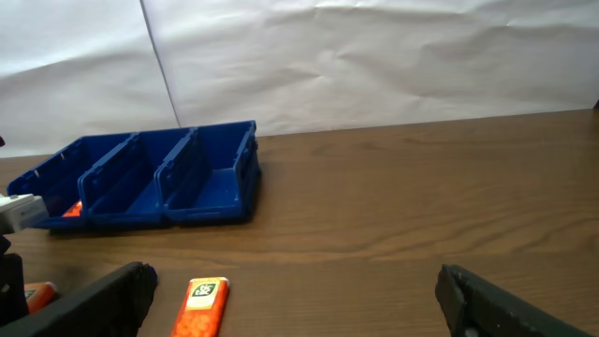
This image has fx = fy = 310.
Prompt: Tell me how far the end effector's fingertips are from the blue tray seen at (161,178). Answer in centimeters. Roughly is fine.
Response: 32 cm

